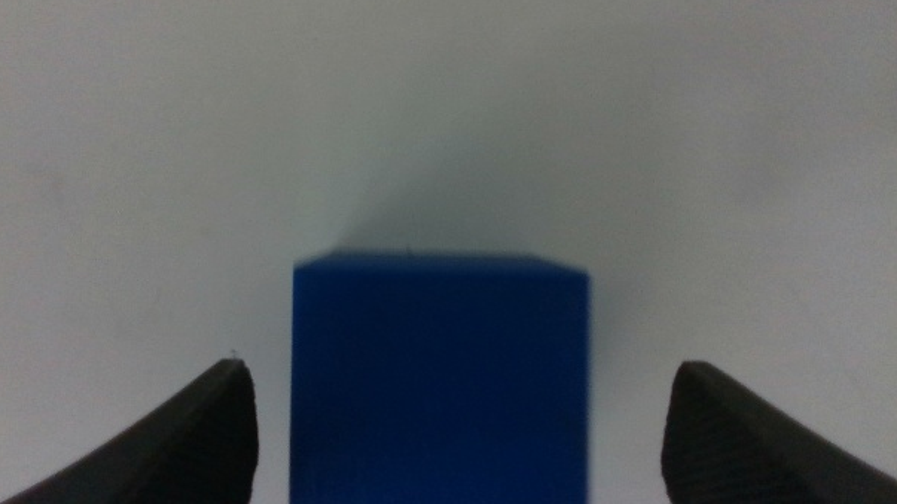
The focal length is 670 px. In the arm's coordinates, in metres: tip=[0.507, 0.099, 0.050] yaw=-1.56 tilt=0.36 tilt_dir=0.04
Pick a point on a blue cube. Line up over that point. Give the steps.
Blue cube: at (441, 378)
Where the gripper would land: (459, 407)
Error right in the picture ≈ -0.003 m
Error up in the picture ≈ 0.006 m
Picture right, in the arm's axes = (cos(yaw), sin(yaw)) = (cos(-1.56), sin(-1.56)) = (0.011, -1.000)
Picture up, in the arm's axes = (-sin(yaw), cos(yaw)) = (1.000, 0.011)
Move = error right · picture right + error up · picture up = -0.003 · (0.011, -1.000) + 0.006 · (1.000, 0.011) = (0.006, 0.003) m
Target = tip + move = (0.507, 0.099) + (0.006, 0.003) = (0.513, 0.102) m
Length of the move = √(0.006² + 0.003²) = 0.007 m
Lined up already (within 0.02 m)? 0.007 < 0.02, so yes
